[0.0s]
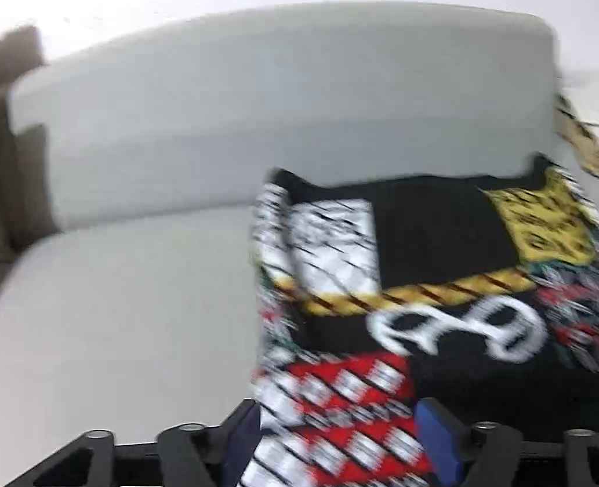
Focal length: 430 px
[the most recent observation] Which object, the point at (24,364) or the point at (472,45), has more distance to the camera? the point at (472,45)
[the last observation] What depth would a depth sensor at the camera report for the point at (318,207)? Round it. approx. 51 cm
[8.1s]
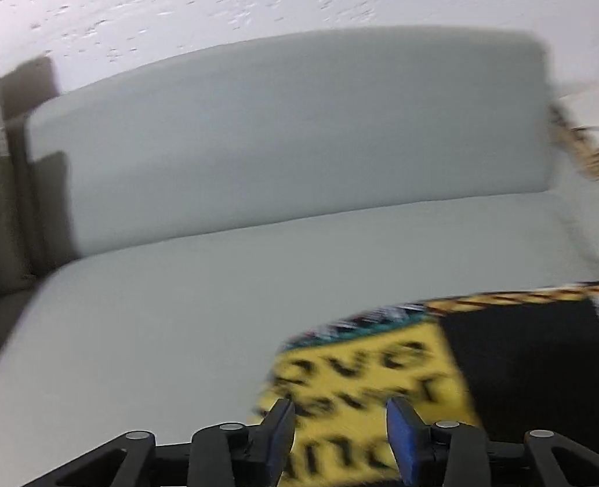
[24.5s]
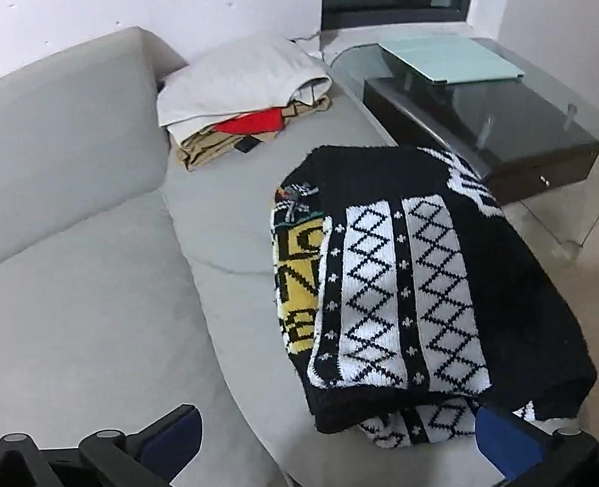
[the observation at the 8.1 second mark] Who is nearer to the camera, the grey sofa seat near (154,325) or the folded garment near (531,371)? the folded garment
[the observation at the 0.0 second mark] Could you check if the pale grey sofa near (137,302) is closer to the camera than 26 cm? no
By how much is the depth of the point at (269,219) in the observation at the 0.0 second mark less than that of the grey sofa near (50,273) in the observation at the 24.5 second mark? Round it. 9 cm
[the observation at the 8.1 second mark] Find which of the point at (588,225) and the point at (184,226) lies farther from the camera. the point at (184,226)
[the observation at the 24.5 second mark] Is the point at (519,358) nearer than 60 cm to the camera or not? yes
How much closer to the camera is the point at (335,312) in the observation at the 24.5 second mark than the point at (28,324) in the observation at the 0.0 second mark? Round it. 15 cm
